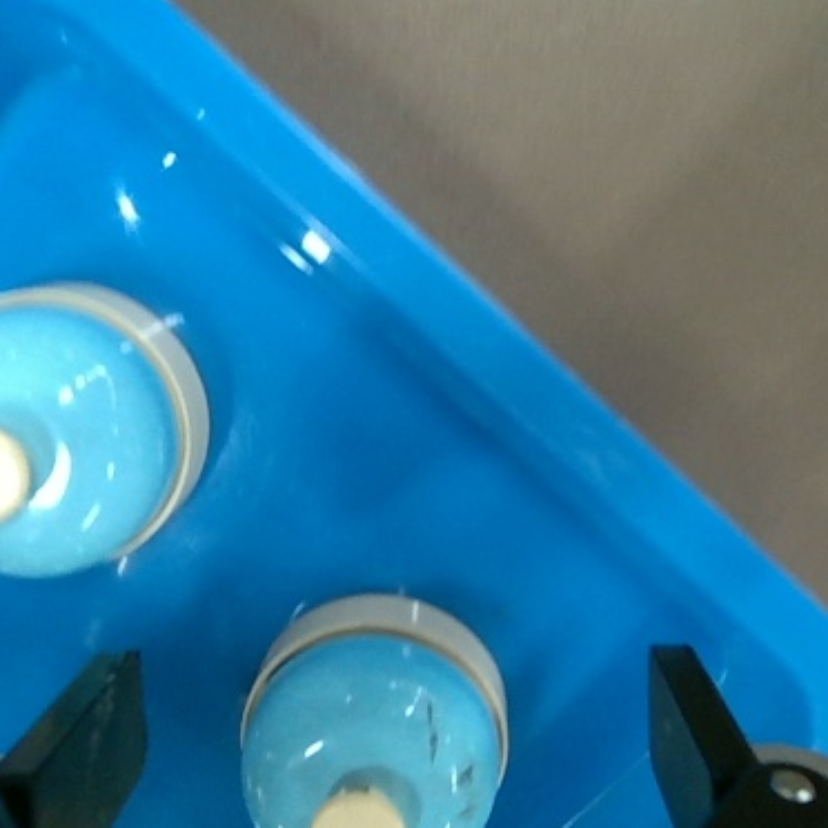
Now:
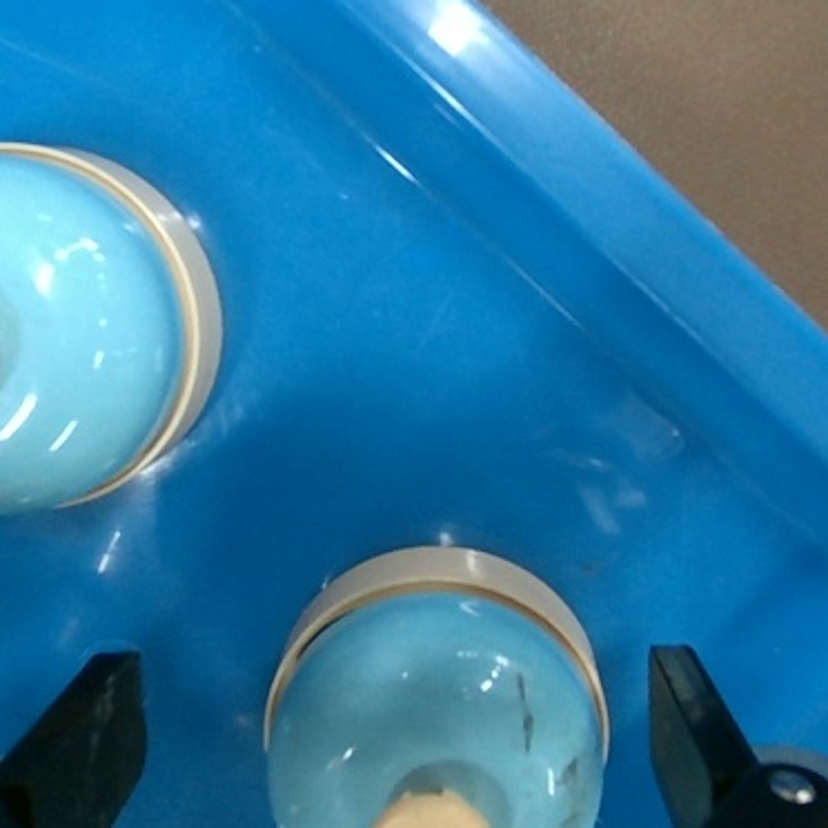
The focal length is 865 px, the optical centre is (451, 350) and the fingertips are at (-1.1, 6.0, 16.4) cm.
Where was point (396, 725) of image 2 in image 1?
[338, 738]
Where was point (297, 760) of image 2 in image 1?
[264, 760]
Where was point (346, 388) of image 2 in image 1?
[308, 469]
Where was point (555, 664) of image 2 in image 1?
[461, 692]
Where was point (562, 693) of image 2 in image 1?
[464, 715]
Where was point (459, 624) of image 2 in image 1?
[389, 661]
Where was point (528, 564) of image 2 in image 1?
[452, 608]
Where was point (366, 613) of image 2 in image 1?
[321, 648]
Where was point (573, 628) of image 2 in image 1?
[483, 661]
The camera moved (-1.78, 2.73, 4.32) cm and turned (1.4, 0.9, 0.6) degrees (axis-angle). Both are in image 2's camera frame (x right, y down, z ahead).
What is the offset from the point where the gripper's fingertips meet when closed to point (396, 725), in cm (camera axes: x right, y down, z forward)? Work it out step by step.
Match in image 1: (338, 738)
Lens distortion: small
With the camera's turn undone = (338, 738) rotated by (-1.4, -0.9, -0.6) degrees = (327, 766)
Shift in x = 327 − 396 = -69 px
Pixels from centre = 327 − 451 = -124 px
Depth = (focal length × move right − pixels from centre × move ahead) ÷ shift = (865 × (-1.78) − (-124) × 4.32) ÷ (-69) = (-1539.7 − (-535.68)) ÷ (-69) = -1004.02 ÷ (-69) = 14.6 cm
Right of the camera = (x − centre x) × depth ÷ focal length = (396 − 451) × 14.6 ÷ 865 = -0.9 cm
Down from the camera = (y − centre y) × depth ÷ focal length = (725 − 350) × 14.6 ÷ 865 = 6.3 cm
From the fingertips = (right, down, depth) − fingertips = (-0.9, 6.3, 14.6) − (-1.1, 6.0, 16.4) = (0.2, 0.3, -1.8) cm
Between the fingers? yes
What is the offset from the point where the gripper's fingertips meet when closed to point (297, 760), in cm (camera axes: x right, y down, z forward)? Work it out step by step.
Match in image 1: (264, 760)
Lens distortion: small
With the camera's turn undone = (264, 760) rotated by (-1.4, -0.9, -0.6) degrees = (252, 790)
Shift in x = 252 − 297 = -45 px
Pixels from centre = 252 − 451 = -199 px
Depth = (focal length × move right − pixels from centre × move ahead) ÷ shift = (865 × (-1.78) − (-199) × 4.32) ÷ (-45) = (-1539.7 − (-859.68)) ÷ (-45) = -680.02 ÷ (-45) = 15.1 cm
Right of the camera = (x − centre x) × depth ÷ focal length = (297 − 451) × 15.1 ÷ 865 = -2.7 cm
Down from the camera = (y − centre y) × depth ÷ focal length = (760 − 350) × 15.1 ÷ 865 = 7.2 cm
From the fingertips = (right, down, depth) − fingertips = (-2.7, 7.2, 15.1) − (-1.1, 6.0, 16.4) = (-1.6, 1.2, -1.3) cm
Between the fingers? maybe
